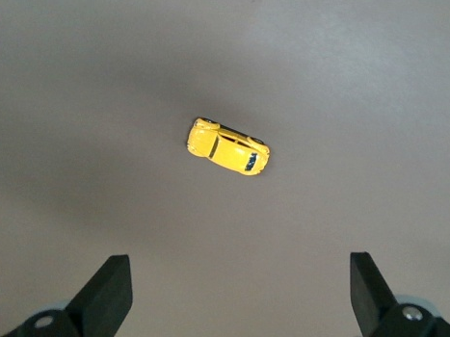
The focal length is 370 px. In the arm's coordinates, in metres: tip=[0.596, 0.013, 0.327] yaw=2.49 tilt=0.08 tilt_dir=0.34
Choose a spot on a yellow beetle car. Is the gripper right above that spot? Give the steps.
Yellow beetle car: pixel (235, 150)
Going straight down, the gripper lands at: (267, 121)
Error right in the picture ≈ -0.038 m
Error up in the picture ≈ -0.029 m
Picture right, in the arm's axes = (cos(yaw), sin(yaw)) = (cos(2.49), sin(2.49)) = (-0.795, 0.606)
Picture up, in the arm's axes = (-sin(yaw), cos(yaw)) = (-0.606, -0.795)
Move = error right × picture right + error up × picture up = -0.038 × (-0.795, 0.606) + (-0.029) × (-0.606, -0.795) = (0.048, 0.000) m
Goal = tip + move = (0.596, 0.013) + (0.048, 0.000) = (0.644, 0.013) m
Length of the move = √(0.048² + 0.000²) = 0.048 m
Lined up (within 0.02 m)? 0.048 ≥ 0.02, so no
